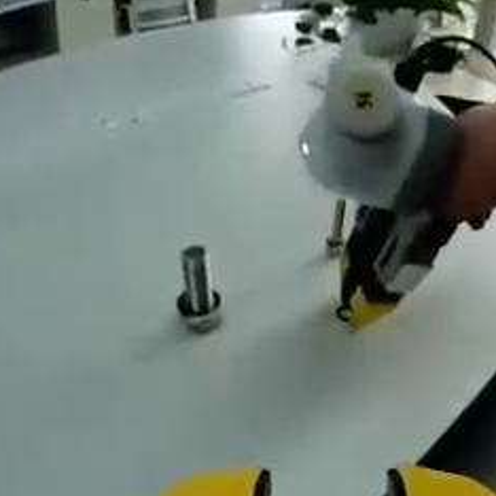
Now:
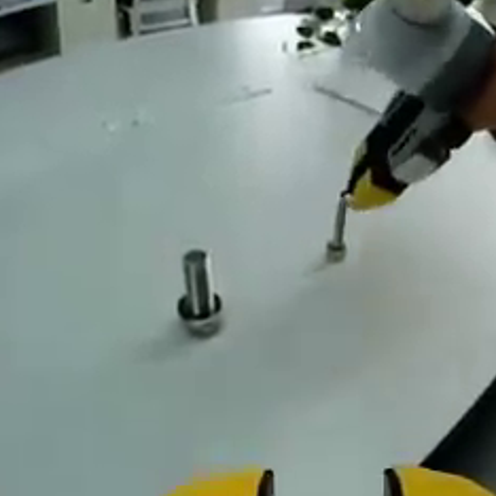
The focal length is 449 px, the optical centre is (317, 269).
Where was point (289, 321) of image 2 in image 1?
[288, 317]
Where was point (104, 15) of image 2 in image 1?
[103, 13]
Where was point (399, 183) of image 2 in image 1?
moved
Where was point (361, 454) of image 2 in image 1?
[357, 454]
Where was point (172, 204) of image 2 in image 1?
[171, 201]
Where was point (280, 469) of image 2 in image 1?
[278, 469]
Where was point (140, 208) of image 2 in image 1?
[139, 205]
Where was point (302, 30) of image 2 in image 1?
[300, 26]
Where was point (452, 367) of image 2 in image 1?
[452, 363]
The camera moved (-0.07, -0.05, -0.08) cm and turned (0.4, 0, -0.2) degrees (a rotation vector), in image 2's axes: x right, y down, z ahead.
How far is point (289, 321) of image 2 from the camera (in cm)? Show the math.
In image 1: (288, 317)
Lens distortion: small
Corrected for the turn = (288, 317) rotated by (-0.4, 0, 0.2) degrees = (288, 320)
Parallax in x = 288 − 289 = -1 px, too small to triangulate
Depth by eye ≈ 36.6 cm
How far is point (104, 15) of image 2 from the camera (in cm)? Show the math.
In image 1: (103, 13)
Lens distortion: too large to triangulate
Depth by eye ≈ 278.5 cm
